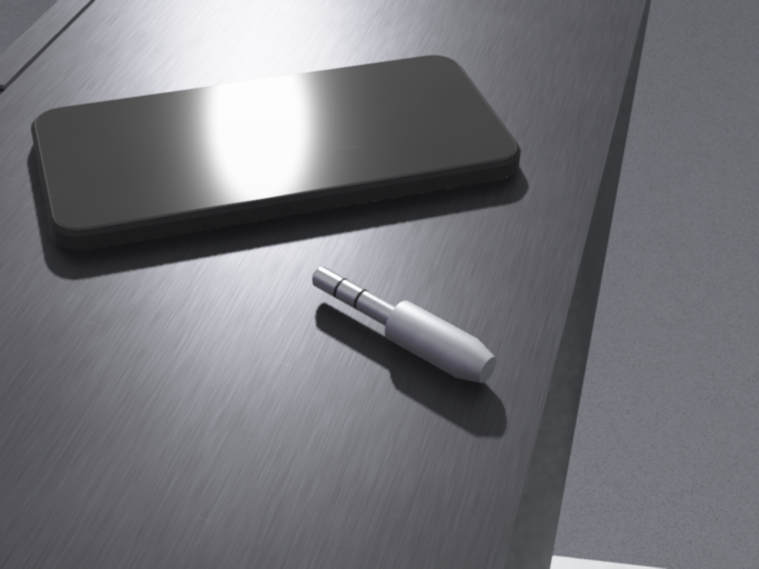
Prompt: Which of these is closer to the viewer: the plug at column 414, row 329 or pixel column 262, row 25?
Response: The plug at column 414, row 329.

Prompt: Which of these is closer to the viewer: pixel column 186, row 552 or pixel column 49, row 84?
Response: Pixel column 186, row 552.

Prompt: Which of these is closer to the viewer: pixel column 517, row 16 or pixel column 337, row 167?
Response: Pixel column 337, row 167.

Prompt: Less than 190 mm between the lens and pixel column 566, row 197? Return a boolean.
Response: False

